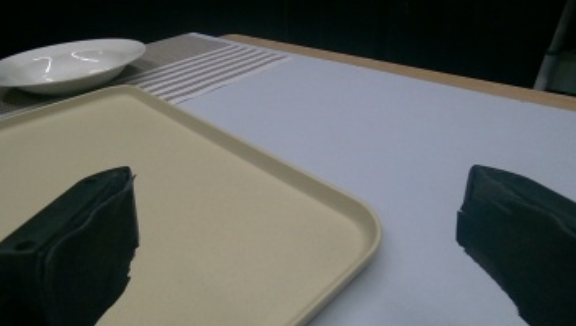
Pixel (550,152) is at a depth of 31cm.
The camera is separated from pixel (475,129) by 34cm.
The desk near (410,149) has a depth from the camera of 31cm.
